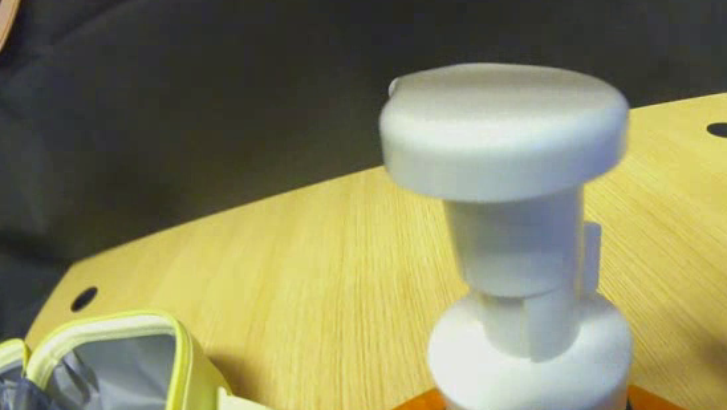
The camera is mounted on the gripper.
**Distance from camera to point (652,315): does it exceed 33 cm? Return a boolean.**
false

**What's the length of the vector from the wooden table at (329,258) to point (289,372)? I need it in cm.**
14.0 cm

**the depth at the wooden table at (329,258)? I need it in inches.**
15.5 in

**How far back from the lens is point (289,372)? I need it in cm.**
27.7 cm

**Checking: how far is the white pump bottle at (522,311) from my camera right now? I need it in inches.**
2.8 in

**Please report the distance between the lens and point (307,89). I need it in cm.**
47.9 cm

